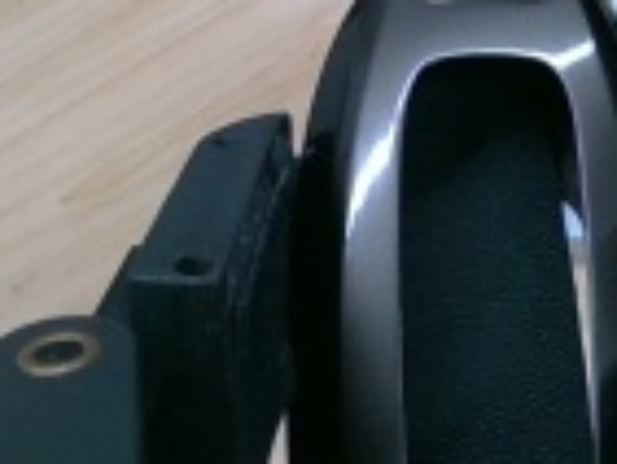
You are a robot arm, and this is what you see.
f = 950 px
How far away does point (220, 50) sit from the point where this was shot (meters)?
Depth: 0.437 m.
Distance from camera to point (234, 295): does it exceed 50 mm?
Yes.
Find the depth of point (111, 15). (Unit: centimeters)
Point (111, 15) sits about 46.1 cm away.
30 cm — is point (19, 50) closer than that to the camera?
No.
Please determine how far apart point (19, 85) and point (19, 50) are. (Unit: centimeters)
~2.2 cm
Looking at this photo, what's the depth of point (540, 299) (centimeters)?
9.3 cm, roughly.
